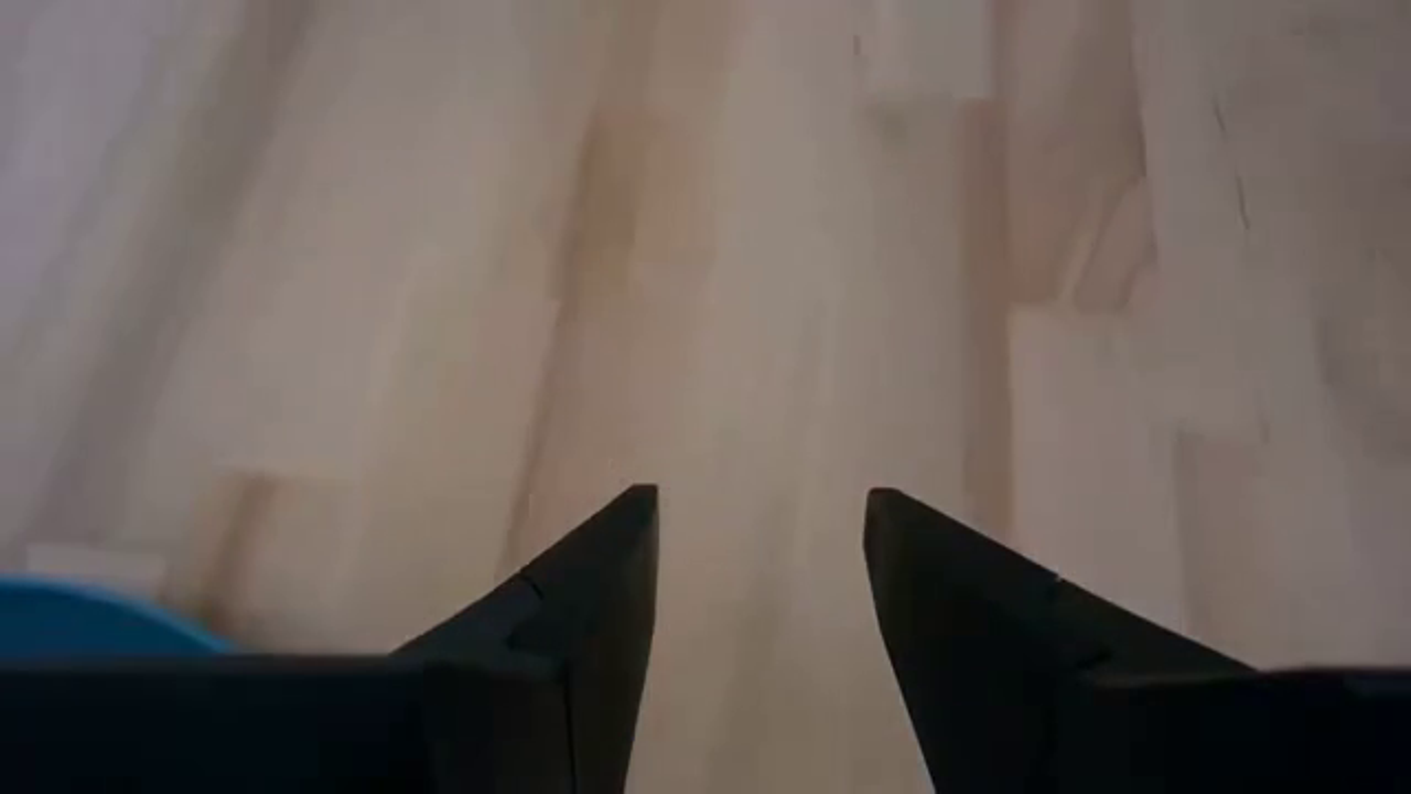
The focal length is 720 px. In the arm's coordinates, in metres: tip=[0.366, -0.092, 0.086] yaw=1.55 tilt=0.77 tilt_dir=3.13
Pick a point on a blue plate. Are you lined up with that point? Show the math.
Blue plate: pixel (91, 618)
Where the gripper would land if it went straight down: (751, 612)
Offset right in the image ≈ -0.167 m
Offset up in the image ≈ -0.004 m
Image right, in the arm's axes = (cos(yaw), sin(yaw)) = (cos(1.55), sin(1.55)) = (0.021, 1.000)
Image up, in the arm's axes = (-sin(yaw), cos(yaw)) = (-1.000, 0.021)
Move = offset right * image right + offset up * image up = -0.167 * (0.021, 1.000) + (-0.004) * (-1.000, 0.021) = (0.000, -0.167) m
Target = tip + move = (0.366, -0.092) + (0.000, -0.167) = (0.366, -0.259) m
Length of the move = sqrt(0.000^2 + (-0.167)^2) = 0.167 m
Lined up (within 0.02 m)? 0.167 >= 0.02, so no
